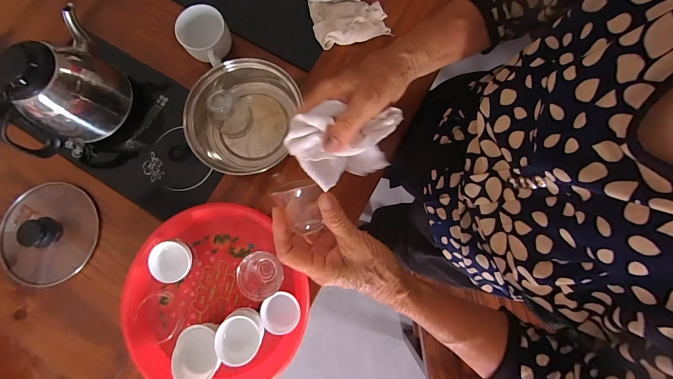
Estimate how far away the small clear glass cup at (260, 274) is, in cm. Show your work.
Edge pixels: (260, 251), (260, 303)
Physical size ≈ 7.4 cm
Apparent size = 303 - 251 = 52 px
Focal length ≈ 320 px
Distance = focal length · physical size / apparent size = 320 · 7.4 / 52 = 45.5 cm
